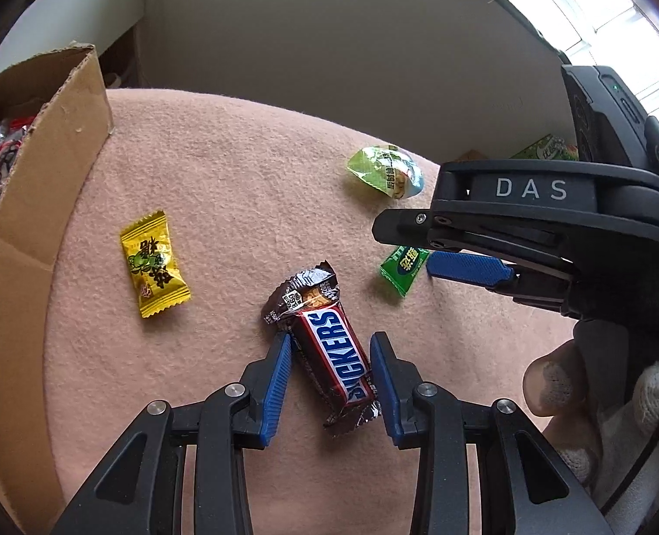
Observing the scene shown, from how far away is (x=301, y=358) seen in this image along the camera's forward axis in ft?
0.408

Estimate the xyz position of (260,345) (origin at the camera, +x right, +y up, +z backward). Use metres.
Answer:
(-0.033, -0.037, -0.122)

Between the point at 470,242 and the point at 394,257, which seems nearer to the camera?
the point at 470,242

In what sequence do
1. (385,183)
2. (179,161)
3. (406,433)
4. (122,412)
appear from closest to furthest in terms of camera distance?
(406,433) → (122,412) → (179,161) → (385,183)

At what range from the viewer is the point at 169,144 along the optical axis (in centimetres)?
12.4

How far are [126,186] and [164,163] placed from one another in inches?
1.01

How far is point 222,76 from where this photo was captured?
0.490 meters

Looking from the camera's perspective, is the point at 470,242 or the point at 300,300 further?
the point at 300,300

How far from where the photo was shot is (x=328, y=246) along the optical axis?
0.148m

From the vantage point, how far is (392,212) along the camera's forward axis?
131 mm

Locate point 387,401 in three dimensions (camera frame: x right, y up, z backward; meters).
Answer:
(0.020, -0.046, -0.082)

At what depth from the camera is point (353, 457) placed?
12.3 cm

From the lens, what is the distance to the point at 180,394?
101 mm

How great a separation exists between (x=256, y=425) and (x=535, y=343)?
0.932ft

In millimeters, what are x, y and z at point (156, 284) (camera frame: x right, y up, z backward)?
(-77, -7, -101)

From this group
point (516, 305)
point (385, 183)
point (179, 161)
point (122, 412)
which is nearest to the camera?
point (122, 412)

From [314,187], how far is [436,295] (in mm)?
106

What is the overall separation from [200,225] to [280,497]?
15.1 cm

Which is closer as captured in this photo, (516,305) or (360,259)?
(360,259)

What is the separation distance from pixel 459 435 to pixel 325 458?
9.4cm

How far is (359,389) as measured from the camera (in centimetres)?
11.5

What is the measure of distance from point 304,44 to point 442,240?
1.857 feet

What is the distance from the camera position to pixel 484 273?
0.460 ft
